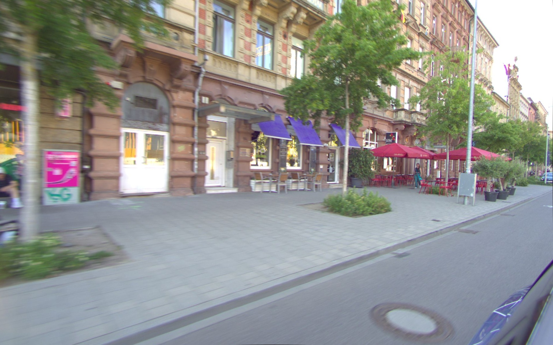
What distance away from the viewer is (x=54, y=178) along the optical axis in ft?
24.8

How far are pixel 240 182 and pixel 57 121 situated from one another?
6622 mm

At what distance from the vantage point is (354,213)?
824cm

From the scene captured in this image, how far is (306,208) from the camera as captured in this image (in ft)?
28.2

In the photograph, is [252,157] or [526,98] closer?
[252,157]

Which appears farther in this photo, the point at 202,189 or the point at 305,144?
the point at 305,144

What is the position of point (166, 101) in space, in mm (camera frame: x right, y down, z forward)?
(-3771, -2309, 10122)

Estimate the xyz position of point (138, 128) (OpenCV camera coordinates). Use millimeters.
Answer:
(-4501, -1298, 9574)

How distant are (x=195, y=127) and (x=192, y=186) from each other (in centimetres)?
214

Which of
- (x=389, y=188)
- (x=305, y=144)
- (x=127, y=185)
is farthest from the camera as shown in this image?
(x=389, y=188)

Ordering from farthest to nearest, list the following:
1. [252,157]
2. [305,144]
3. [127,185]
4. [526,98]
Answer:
[526,98] → [305,144] → [252,157] → [127,185]

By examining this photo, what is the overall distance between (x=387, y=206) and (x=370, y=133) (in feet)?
37.2

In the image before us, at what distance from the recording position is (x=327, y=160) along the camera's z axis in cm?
1571

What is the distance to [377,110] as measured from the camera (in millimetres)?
18972

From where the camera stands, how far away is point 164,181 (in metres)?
10.2

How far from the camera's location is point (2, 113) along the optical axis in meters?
13.7

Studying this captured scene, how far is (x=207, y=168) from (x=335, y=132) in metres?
8.07

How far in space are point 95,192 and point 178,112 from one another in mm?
3642

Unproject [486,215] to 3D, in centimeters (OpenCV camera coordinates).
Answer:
(714, 148, 954)

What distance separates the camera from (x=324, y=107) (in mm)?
8789

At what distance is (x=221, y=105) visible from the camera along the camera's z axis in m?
9.50

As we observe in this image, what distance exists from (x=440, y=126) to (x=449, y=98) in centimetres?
141

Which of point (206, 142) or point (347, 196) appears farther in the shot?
point (206, 142)
